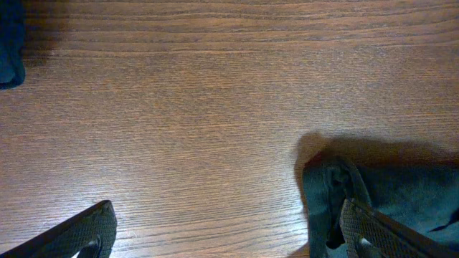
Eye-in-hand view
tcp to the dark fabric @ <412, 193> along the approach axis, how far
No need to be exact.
About 8 centimeters
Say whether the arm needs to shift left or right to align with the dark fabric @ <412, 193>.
Right
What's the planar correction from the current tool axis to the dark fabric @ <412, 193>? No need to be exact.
15 centimeters right / 6 centimeters down
